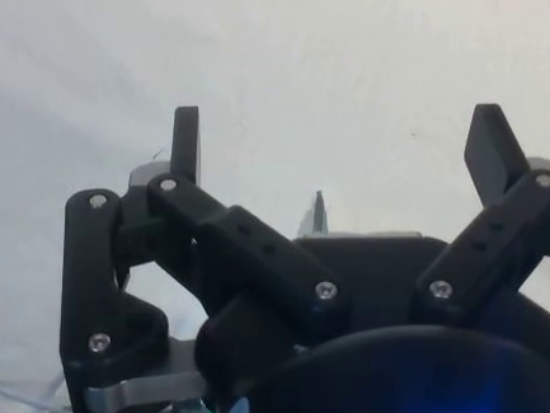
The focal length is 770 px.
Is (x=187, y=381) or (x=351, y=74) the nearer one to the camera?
(x=187, y=381)

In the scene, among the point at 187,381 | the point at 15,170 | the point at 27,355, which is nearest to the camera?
the point at 187,381

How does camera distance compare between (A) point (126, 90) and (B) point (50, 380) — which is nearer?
(A) point (126, 90)

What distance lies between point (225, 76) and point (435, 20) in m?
0.169

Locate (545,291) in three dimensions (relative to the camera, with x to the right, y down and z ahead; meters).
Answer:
(0.298, 0.094, 0.870)

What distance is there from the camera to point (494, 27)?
2.034 ft

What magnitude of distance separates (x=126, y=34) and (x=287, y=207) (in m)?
0.232

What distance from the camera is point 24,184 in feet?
2.250

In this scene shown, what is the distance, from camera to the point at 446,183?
0.735 m

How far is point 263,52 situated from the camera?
61.4cm

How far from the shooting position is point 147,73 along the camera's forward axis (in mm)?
618

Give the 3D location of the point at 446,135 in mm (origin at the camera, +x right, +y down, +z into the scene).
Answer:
(151, -63, 692)

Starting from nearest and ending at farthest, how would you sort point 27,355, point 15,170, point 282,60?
point 282,60
point 15,170
point 27,355

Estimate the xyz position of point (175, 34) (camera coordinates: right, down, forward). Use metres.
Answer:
(-0.076, -0.132, 0.596)

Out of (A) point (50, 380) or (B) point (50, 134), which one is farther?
(A) point (50, 380)

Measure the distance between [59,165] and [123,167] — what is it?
5.6cm

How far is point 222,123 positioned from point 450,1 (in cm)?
20.5

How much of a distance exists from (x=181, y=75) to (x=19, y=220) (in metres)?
0.223

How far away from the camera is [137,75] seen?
2.029ft

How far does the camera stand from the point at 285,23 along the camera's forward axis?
0.599 metres

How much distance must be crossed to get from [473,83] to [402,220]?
0.163 meters

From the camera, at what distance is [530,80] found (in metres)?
0.660

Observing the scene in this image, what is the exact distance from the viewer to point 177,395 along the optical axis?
14.5 centimetres
